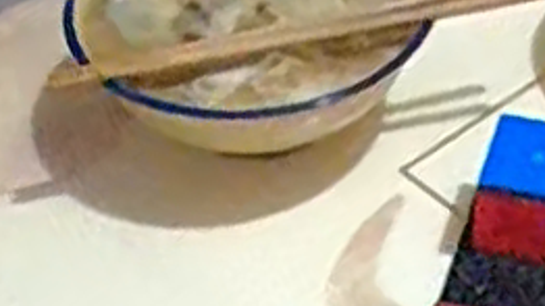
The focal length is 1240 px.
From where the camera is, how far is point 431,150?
618 millimetres

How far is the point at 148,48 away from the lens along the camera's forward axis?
567mm

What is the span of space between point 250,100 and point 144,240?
94mm

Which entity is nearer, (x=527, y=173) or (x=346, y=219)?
(x=527, y=173)

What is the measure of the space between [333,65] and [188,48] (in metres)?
0.066

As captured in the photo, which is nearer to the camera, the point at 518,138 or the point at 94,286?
the point at 518,138

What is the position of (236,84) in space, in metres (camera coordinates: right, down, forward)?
(-0.016, -0.031, 0.557)

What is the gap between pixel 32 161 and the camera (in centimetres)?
62.4

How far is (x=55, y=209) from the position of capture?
60.1cm

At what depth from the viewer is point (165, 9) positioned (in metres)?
0.589

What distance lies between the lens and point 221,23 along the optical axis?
0.575m

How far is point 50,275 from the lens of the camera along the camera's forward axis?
60.1cm

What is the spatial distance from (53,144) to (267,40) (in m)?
0.126

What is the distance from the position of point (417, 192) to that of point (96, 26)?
16.8cm

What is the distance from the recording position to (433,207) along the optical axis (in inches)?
22.97

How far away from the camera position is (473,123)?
24.49 inches

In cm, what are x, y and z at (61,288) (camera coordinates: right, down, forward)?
(-10.0, 6.4, 60.1)

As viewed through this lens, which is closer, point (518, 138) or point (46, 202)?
point (518, 138)

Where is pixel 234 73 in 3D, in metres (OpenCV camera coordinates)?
(-0.017, -0.035, 0.559)

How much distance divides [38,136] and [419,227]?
191 millimetres

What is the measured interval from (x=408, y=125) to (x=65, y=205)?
173mm
